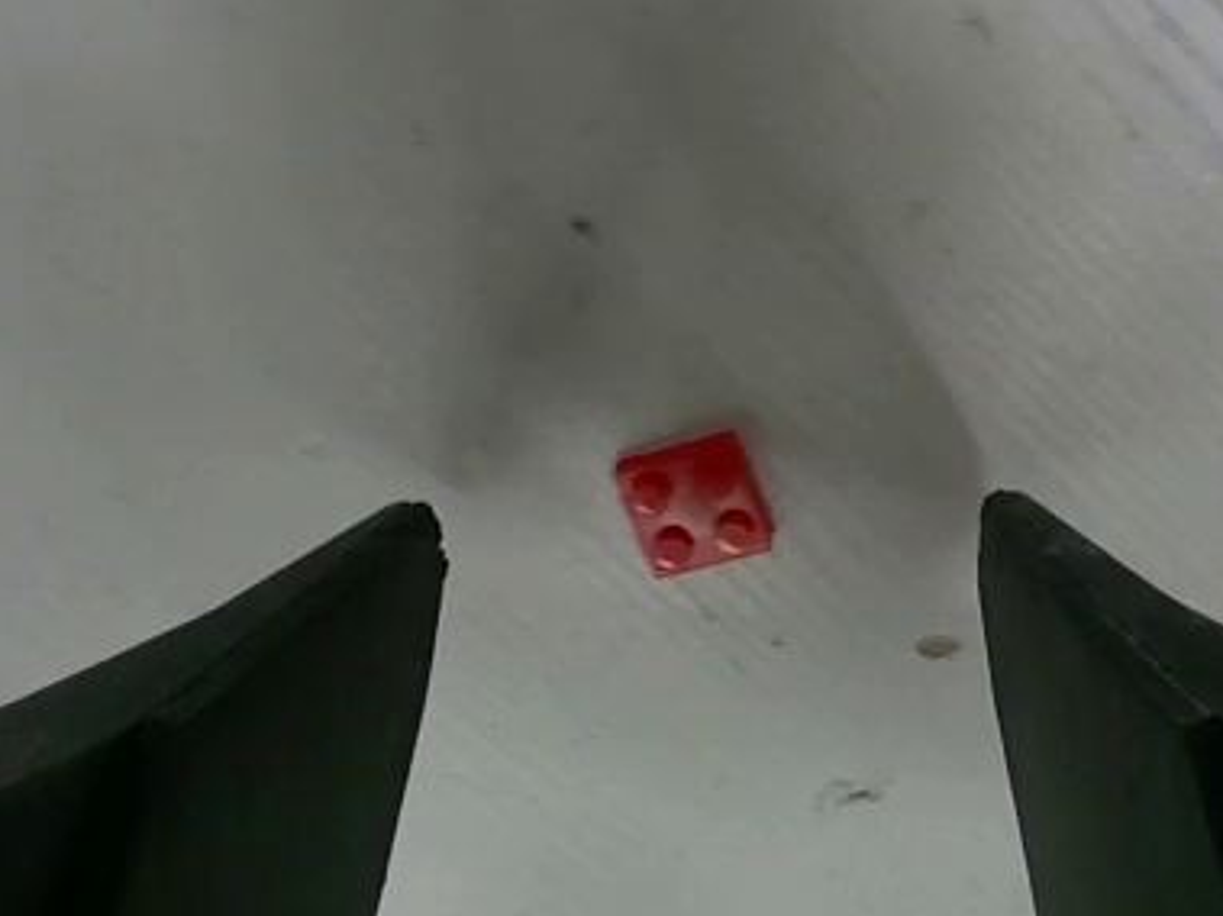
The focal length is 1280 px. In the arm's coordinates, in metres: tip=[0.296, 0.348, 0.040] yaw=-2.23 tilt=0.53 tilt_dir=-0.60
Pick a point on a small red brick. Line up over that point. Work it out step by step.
Small red brick: pixel (692, 501)
Where the gripper would land: (711, 499)
Gap right in the picture ≈ -0.002 m
Gap up in the picture ≈ 0.000 m
Picture right, in the arm's axes = (cos(yaw), sin(yaw)) = (cos(-2.23), sin(-2.23)) = (-0.612, -0.790)
Picture up, in the arm's axes = (-sin(yaw), cos(yaw)) = (0.790, -0.612)
Move = gap right · picture right + gap up · picture up = -0.002 · (-0.612, -0.790) + 0.000 · (0.790, -0.612) = (0.001, 0.002) m
Goal = tip + move = (0.296, 0.348) + (0.001, 0.002) = (0.297, 0.350) m
Length of the move = √(0.001² + 0.002²) = 0.002 m
Lined up before the move (within 0.02 m)? 0.002 < 0.02, so yes
